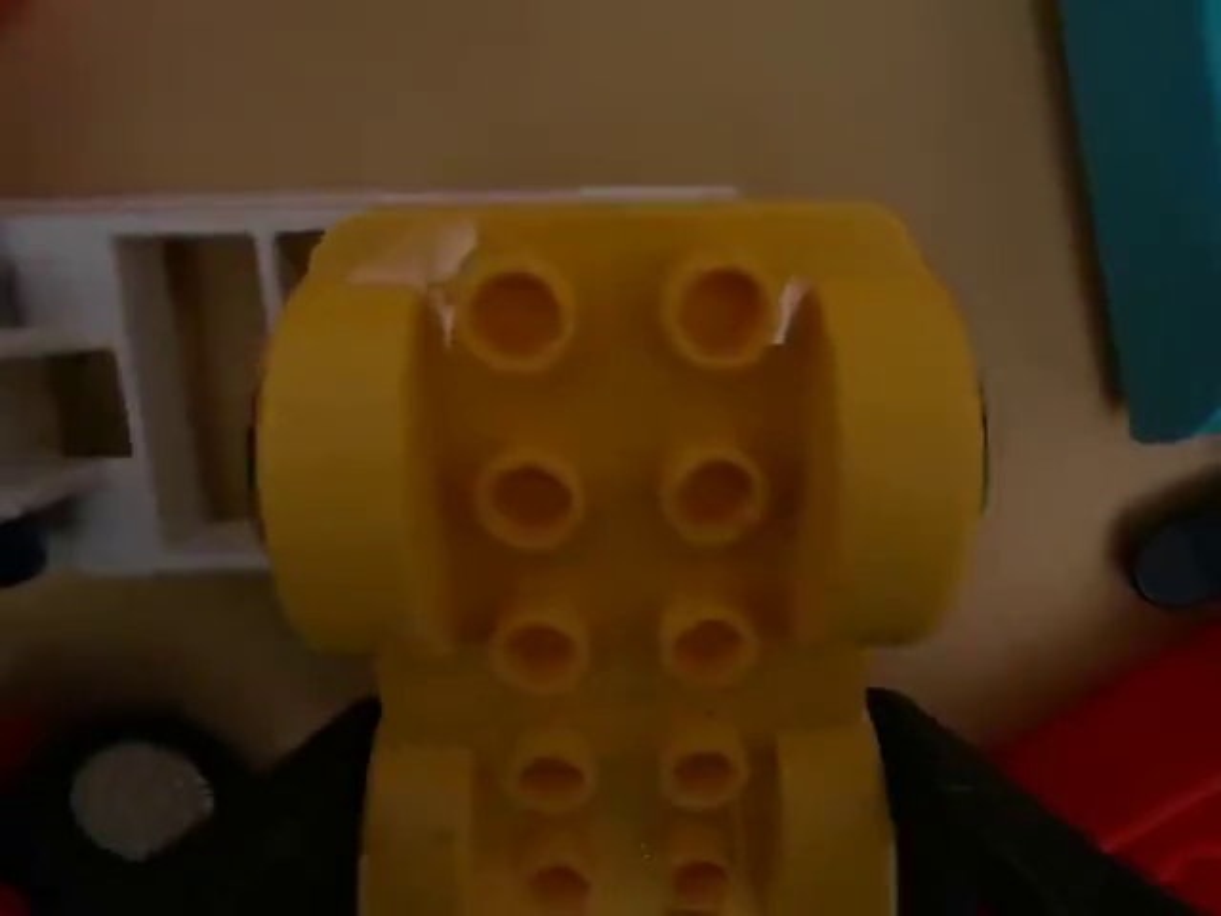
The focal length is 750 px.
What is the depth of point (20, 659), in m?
0.10
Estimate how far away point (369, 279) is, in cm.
6.2
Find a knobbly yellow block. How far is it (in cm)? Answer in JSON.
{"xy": [619, 581], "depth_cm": 6.9}
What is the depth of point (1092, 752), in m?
0.09
